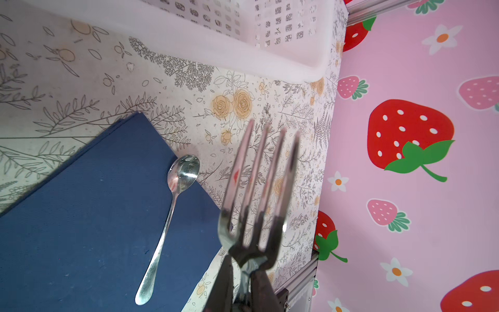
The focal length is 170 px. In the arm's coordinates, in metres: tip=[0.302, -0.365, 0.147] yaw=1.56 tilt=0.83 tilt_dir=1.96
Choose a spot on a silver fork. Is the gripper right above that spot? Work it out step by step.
Silver fork: pixel (252, 259)
Spot straight below the gripper: (151, 199)
Error right in the image: about -0.001 m
Error up in the image: about 0.009 m (as if seen from straight overhead; perspective puts the point's pixel below the landing spot)
Image right, in the arm's axes = (cos(yaw), sin(yaw)) = (cos(1.56), sin(1.56)) = (0.011, 1.000)
Image up, in the arm's axes = (-sin(yaw), cos(yaw)) = (-1.000, 0.011)
Move = error right * image right + error up * image up = -0.001 * (0.011, 1.000) + 0.009 * (-1.000, 0.011) = (-0.009, -0.001) m
Goal = tip + move = (0.302, -0.365) + (-0.009, -0.001) = (0.293, -0.366) m
Length of the move = sqrt((-0.009)^2 + (-0.001)^2) = 0.009 m
Lined up (within 0.02 m)? 0.009 < 0.02, so yes
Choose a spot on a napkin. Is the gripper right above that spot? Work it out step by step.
Napkin: pixel (80, 233)
Spot straight below the gripper: (151, 199)
Error right in the image: about -0.057 m
Error up in the image: about -0.013 m
Image right, in the arm's axes = (cos(yaw), sin(yaw)) = (cos(1.56), sin(1.56)) = (0.011, 1.000)
Image up, in the arm's axes = (-sin(yaw), cos(yaw)) = (-1.000, 0.011)
Move = error right * image right + error up * image up = -0.057 * (0.011, 1.000) + (-0.013) * (-1.000, 0.011) = (0.012, -0.057) m
Goal = tip + move = (0.302, -0.365) + (0.012, -0.057) = (0.314, -0.422) m
Length of the move = sqrt(0.012^2 + (-0.057)^2) = 0.058 m
Lined up (within 0.02 m)? 0.058 >= 0.02, so no
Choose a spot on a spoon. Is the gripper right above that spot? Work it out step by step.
Spoon: pixel (184, 169)
Spot straight below the gripper: (151, 199)
Error right in the image: about 0.033 m
Error up in the image: about 0.027 m
Image right, in the arm's axes = (cos(yaw), sin(yaw)) = (cos(1.56), sin(1.56)) = (0.011, 1.000)
Image up, in the arm's axes = (-sin(yaw), cos(yaw)) = (-1.000, 0.011)
Move = error right * image right + error up * image up = 0.033 * (0.011, 1.000) + 0.027 * (-1.000, 0.011) = (-0.027, 0.033) m
Goal = tip + move = (0.302, -0.365) + (-0.027, 0.033) = (0.275, -0.332) m
Length of the move = sqrt((-0.027)^2 + 0.033^2) = 0.043 m
Lined up (within 0.02 m)? 0.043 >= 0.02, so no
